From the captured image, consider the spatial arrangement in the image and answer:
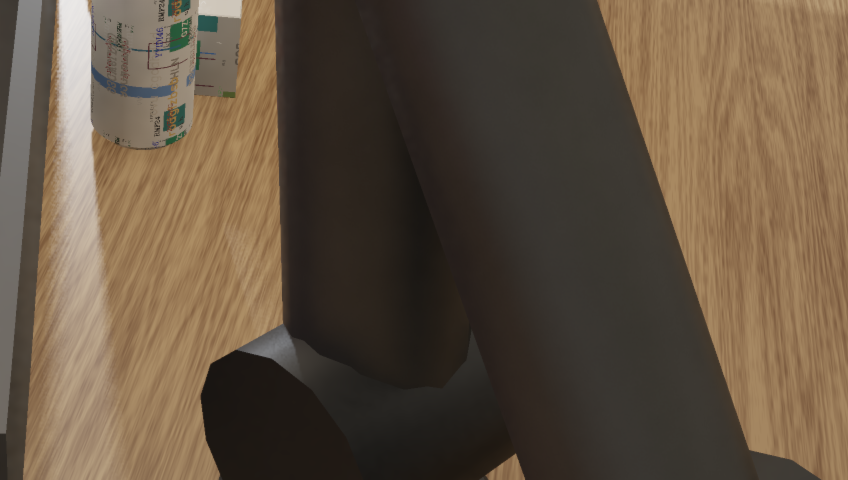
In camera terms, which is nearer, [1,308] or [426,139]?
[426,139]

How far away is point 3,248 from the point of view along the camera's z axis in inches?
29.15

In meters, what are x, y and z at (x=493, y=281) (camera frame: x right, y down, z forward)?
(0.024, 0.014, 0.551)

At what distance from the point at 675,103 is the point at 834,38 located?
0.623 ft

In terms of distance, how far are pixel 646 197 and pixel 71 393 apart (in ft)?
1.318

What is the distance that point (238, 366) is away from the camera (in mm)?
674

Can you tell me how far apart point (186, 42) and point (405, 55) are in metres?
0.462

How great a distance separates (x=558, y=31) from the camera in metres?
0.537

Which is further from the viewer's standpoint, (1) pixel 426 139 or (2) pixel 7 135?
(2) pixel 7 135

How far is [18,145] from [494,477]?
299mm

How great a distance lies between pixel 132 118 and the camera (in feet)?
3.268

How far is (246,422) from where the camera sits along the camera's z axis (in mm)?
687

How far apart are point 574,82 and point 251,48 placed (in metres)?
0.624

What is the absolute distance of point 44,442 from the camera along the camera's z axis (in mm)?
811

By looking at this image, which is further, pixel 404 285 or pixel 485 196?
pixel 404 285

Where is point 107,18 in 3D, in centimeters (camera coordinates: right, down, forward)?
(-19.1, -13.4, 95.9)

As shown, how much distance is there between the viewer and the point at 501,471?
0.838 metres

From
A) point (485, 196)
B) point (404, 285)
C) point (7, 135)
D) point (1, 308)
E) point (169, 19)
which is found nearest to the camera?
point (485, 196)

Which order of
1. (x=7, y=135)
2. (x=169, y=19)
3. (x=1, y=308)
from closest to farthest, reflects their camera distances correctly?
(x=1, y=308), (x=7, y=135), (x=169, y=19)

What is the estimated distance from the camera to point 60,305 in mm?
893

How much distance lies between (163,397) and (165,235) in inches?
5.46

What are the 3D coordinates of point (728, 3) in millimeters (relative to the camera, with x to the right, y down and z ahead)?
(245, -191, 1281)

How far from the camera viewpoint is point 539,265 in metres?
0.541
